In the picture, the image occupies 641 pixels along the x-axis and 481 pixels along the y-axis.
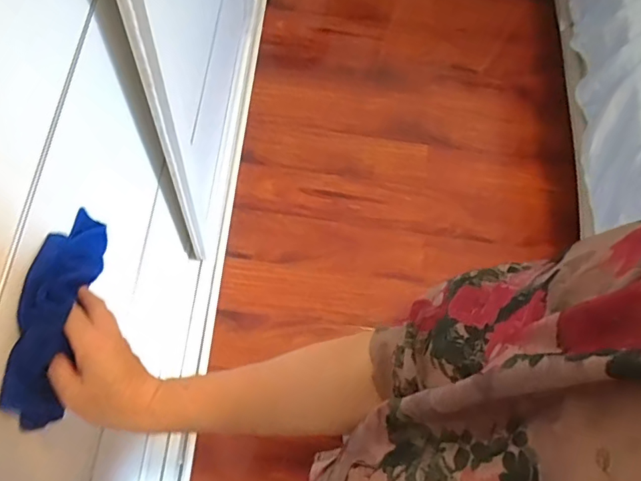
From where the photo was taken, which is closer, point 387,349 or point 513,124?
point 387,349

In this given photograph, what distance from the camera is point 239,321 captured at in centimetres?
126.5

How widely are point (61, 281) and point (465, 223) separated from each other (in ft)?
4.05

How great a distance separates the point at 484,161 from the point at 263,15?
34.20 inches

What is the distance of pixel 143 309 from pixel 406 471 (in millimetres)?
1010

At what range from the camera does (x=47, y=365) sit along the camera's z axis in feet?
1.31

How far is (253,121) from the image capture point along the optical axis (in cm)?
148.1

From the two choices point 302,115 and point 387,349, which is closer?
point 387,349

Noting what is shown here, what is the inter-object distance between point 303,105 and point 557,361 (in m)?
1.42

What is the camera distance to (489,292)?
0.33 metres

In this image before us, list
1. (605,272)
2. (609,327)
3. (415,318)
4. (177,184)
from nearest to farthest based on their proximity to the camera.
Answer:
(609,327), (605,272), (415,318), (177,184)

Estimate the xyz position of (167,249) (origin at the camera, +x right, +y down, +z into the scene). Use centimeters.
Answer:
(-37.6, 2.1, 118.6)

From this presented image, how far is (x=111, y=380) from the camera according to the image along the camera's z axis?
39.2 cm

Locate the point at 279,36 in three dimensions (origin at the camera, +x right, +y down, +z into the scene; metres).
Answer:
(-0.141, -0.685, 1.649)

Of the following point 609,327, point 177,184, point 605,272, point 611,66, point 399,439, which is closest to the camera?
point 609,327

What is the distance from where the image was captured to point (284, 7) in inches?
66.09

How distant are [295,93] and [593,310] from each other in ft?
4.75

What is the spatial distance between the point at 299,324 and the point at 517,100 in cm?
99.4

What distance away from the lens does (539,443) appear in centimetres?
22.6

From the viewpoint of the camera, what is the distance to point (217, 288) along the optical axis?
1228mm

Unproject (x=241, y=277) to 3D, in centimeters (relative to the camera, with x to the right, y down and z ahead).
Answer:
(-21.4, 10.1, 131.9)

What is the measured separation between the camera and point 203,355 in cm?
118.2

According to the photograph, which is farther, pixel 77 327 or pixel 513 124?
pixel 513 124
